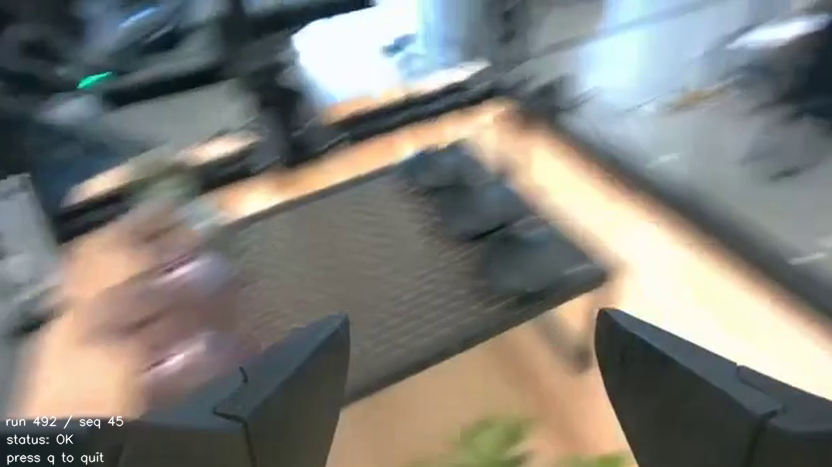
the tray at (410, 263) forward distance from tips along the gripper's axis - 215 millimeters.
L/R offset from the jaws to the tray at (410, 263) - Left 30 millimeters.
